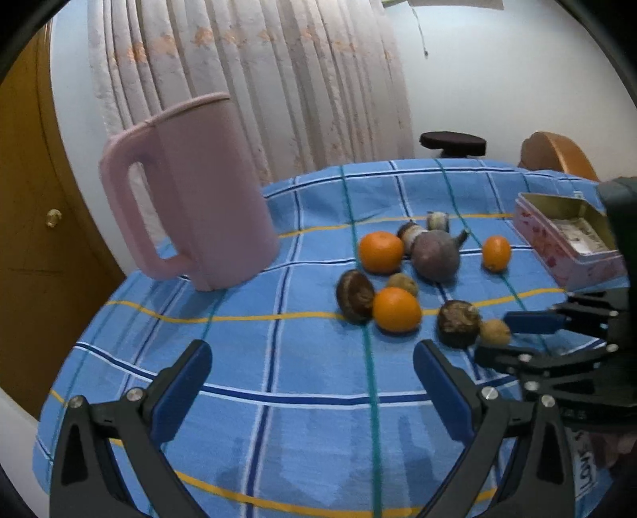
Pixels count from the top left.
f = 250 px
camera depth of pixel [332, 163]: 1272 millimetres.
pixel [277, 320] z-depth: 218 millimetres.
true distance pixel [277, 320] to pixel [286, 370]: 53 millimetres.
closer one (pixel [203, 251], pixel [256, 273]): Pixel [203, 251].
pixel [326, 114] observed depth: 1112 millimetres.
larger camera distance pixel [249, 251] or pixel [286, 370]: Pixel [249, 251].
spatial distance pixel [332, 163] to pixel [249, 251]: 1171 millimetres.
